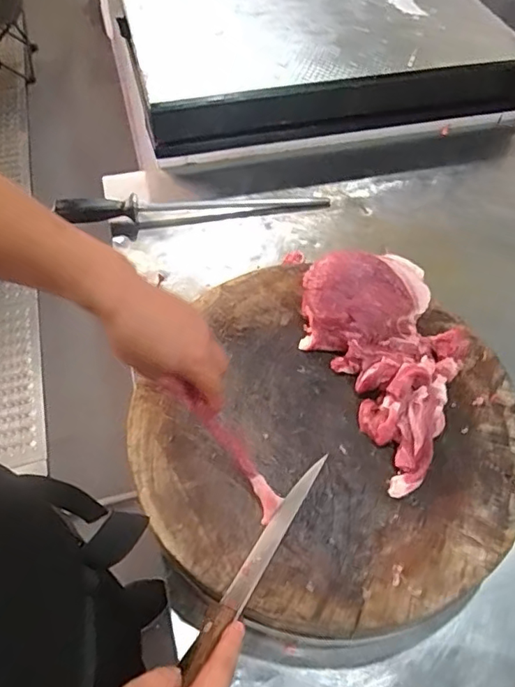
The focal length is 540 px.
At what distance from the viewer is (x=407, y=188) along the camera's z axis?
801 mm

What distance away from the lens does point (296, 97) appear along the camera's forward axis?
2.615 feet

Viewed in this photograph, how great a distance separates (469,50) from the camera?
82.7 centimetres

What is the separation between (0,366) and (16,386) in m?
0.071

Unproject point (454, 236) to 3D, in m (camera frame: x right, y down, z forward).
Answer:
(0.273, -0.148, 0.747)

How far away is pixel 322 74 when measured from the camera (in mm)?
799

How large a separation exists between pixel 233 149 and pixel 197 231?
0.538ft

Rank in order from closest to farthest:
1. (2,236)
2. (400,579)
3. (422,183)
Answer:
(2,236) → (400,579) → (422,183)

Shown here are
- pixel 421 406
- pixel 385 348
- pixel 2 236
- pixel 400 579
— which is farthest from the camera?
pixel 385 348

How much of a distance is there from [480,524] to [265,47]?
775mm

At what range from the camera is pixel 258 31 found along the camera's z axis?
891mm

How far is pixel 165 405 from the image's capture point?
1.750 ft

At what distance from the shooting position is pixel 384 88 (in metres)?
0.800

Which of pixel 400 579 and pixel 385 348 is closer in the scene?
pixel 400 579

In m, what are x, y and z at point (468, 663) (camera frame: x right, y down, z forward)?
(0.181, 0.274, 0.462)

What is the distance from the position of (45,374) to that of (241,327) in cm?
98.7

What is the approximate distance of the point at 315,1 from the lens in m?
0.929

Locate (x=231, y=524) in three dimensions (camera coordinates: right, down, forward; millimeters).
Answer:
(-22, 155, 466)

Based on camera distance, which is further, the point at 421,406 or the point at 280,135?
the point at 280,135

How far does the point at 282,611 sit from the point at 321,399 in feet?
0.637

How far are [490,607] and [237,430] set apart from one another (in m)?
0.276

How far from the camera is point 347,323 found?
0.538 meters

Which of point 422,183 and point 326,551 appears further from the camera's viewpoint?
point 422,183
